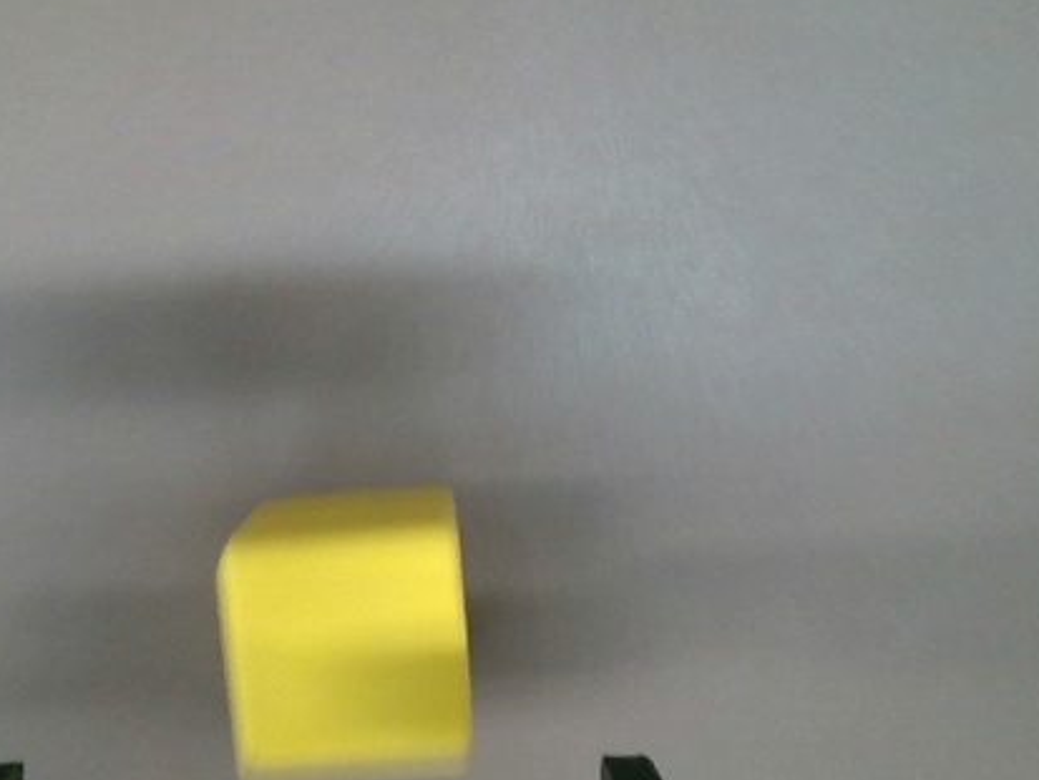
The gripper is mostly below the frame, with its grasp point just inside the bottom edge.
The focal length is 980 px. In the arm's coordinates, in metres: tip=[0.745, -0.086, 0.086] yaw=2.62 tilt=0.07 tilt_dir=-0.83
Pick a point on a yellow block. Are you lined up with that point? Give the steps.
Yellow block: pixel (340, 582)
Going straight down, the gripper lands at: (338, 688)
Offset right in the image: about 0.002 m
Offset up in the image: about 0.023 m
Image right, in the arm's axes = (cos(yaw), sin(yaw)) = (cos(2.62), sin(2.62)) = (-0.867, 0.498)
Image up, in the arm's axes = (-sin(yaw), cos(yaw)) = (-0.498, -0.867)
Move = offset right * image right + offset up * image up = 0.002 * (-0.867, 0.498) + 0.023 * (-0.498, -0.867) = (-0.013, -0.019) m
Target = tip + move = (0.745, -0.086) + (-0.013, -0.019) = (0.732, -0.105) m
Length of the move = sqrt((-0.013)^2 + (-0.019)^2) = 0.023 m
Lined up (within 0.02 m)? 0.023 >= 0.02, so no
